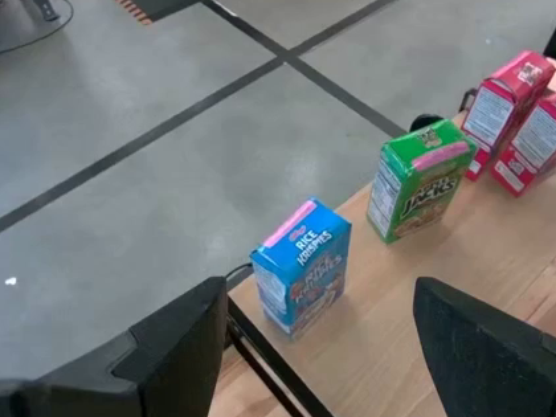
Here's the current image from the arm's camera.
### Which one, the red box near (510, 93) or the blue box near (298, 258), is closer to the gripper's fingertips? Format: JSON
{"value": "blue box"}

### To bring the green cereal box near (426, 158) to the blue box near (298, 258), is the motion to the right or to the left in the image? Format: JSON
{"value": "left"}

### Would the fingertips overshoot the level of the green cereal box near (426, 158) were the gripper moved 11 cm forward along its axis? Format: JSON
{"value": false}

